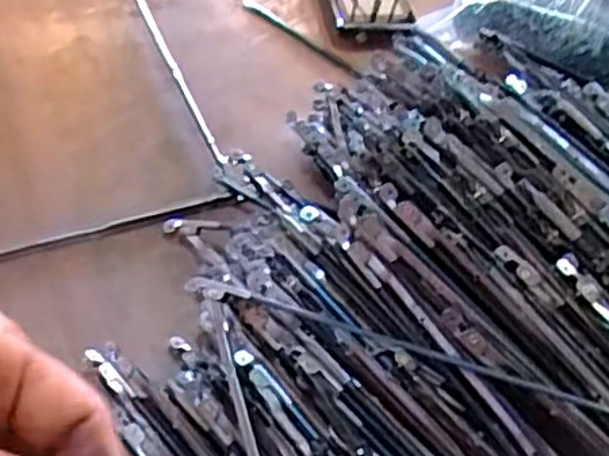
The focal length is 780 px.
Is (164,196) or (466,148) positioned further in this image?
(164,196)

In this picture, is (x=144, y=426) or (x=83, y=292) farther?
(x=83, y=292)

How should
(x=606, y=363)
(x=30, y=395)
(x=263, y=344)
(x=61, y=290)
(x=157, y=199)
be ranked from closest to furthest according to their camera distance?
(x=30, y=395)
(x=606, y=363)
(x=263, y=344)
(x=61, y=290)
(x=157, y=199)

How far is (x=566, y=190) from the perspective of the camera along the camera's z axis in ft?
0.96

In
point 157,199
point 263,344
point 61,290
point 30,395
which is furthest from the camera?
point 157,199

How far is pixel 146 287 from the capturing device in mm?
348

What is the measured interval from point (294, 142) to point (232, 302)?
0.14m

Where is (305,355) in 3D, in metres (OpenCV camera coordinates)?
(0.000, 0.046, 0.286)

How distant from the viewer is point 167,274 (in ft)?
1.16

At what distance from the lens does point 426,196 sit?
283mm

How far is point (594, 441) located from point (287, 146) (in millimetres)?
220

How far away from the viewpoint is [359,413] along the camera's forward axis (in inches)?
11.03

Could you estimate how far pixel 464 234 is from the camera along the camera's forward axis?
0.28 metres

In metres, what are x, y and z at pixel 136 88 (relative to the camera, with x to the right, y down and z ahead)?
(-0.094, -0.078, 0.427)

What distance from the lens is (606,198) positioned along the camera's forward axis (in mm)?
296

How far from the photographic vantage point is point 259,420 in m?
0.29

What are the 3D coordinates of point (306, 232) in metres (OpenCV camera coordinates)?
(0.001, 0.002, 0.308)

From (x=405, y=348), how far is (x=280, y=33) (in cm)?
27.9

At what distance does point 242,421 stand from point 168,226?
0.11 metres

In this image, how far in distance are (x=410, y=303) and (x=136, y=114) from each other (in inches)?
7.98

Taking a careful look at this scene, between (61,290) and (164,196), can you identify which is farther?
(164,196)

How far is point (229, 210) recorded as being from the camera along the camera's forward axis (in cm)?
37.7

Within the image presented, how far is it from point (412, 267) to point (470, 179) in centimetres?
3.9
